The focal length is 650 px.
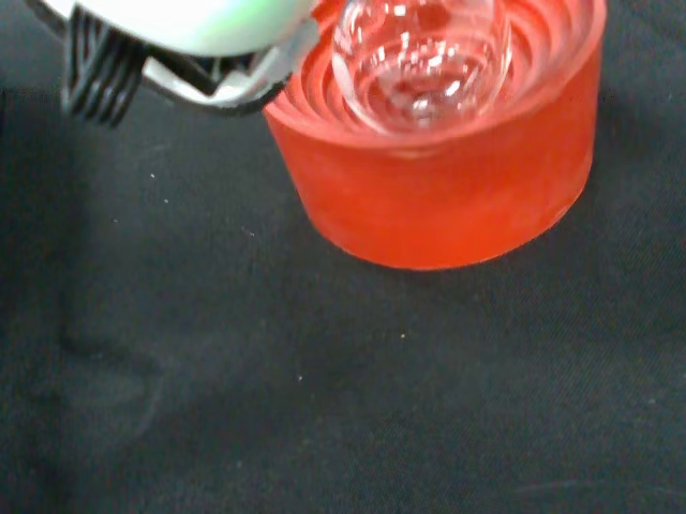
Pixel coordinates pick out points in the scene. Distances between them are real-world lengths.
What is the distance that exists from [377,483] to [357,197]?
0.228 feet

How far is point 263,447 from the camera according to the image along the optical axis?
164 mm

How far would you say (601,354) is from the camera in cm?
16.0

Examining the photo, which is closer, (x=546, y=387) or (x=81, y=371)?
(x=546, y=387)

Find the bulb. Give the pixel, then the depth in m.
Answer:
(420, 54), 0.176 m

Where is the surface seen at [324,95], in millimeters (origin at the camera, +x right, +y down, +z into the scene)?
(-6, -46, 185)

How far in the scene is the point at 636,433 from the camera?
5.77 inches

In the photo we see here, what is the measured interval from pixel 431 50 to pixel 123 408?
0.418 ft

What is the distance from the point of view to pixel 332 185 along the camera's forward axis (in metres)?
0.168

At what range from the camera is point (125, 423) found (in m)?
0.177

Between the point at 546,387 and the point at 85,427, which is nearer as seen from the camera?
the point at 546,387

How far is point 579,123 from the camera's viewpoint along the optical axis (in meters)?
0.166

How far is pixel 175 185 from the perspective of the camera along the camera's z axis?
233mm

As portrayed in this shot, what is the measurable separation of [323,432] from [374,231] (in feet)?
0.177

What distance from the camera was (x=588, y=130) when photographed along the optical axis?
0.176 meters

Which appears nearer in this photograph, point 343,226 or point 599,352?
point 599,352

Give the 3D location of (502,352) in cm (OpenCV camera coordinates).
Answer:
(3.9, 2.4, 16.6)

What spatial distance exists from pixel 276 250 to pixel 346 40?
0.066 meters
